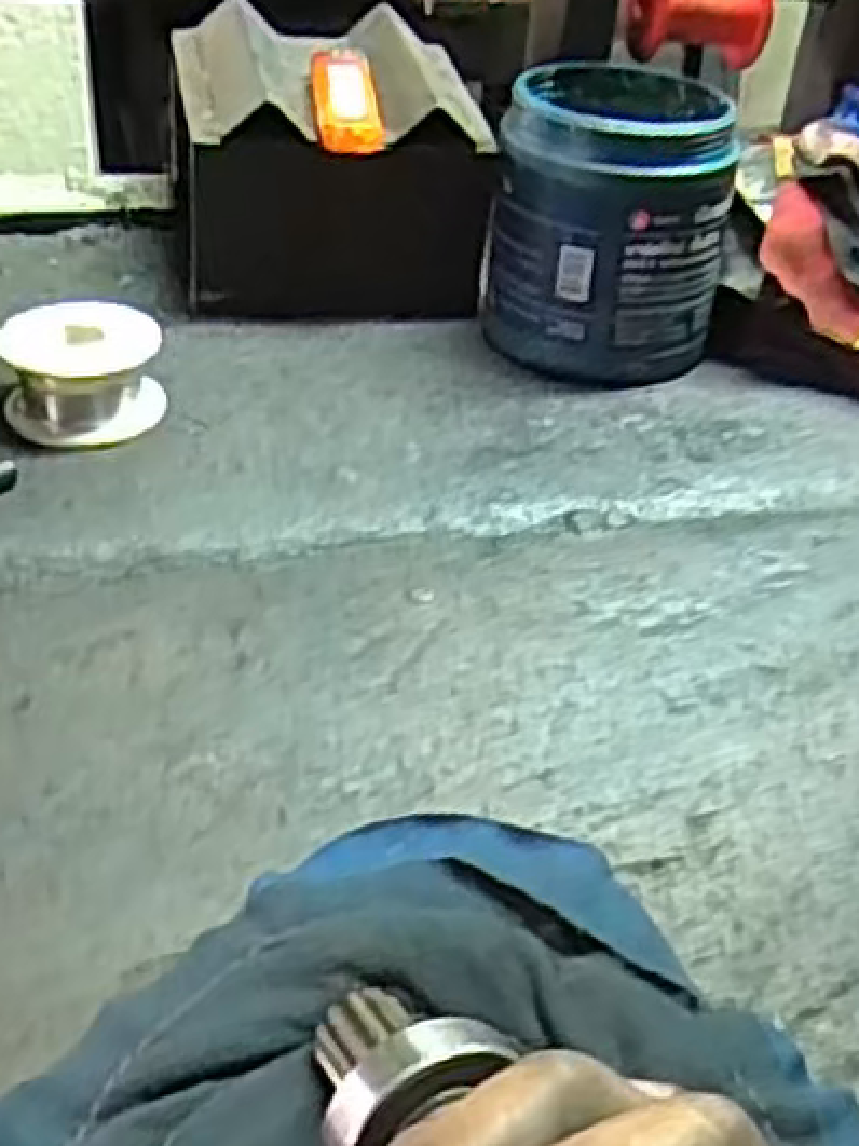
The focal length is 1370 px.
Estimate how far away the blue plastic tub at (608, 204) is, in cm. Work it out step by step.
Edges: (608, 60), (608, 385)
Physical size ≈ 12.9 cm
Size in pixels = 385 − 60 = 325 px
Distance = focal length × physical size / size in pixels = 1370 × 12.9 / 325 = 54.4 cm
